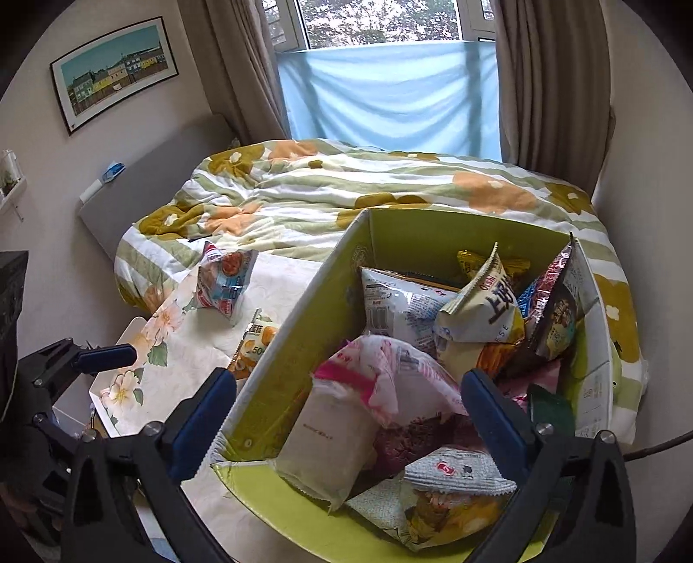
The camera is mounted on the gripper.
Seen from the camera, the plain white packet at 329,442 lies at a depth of nineteen centimetres.
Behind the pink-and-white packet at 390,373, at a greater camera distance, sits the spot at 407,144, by one hundred twenty-two centimetres.
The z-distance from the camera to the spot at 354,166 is one hundred seven centimetres.
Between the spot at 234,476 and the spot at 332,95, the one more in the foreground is the spot at 234,476.
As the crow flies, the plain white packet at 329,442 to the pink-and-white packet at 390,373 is eight centimetres.
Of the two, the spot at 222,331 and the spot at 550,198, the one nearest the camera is the spot at 222,331.
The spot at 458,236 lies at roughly thirty centimetres from the camera.
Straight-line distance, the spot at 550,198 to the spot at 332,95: one hundred thirty-three centimetres.
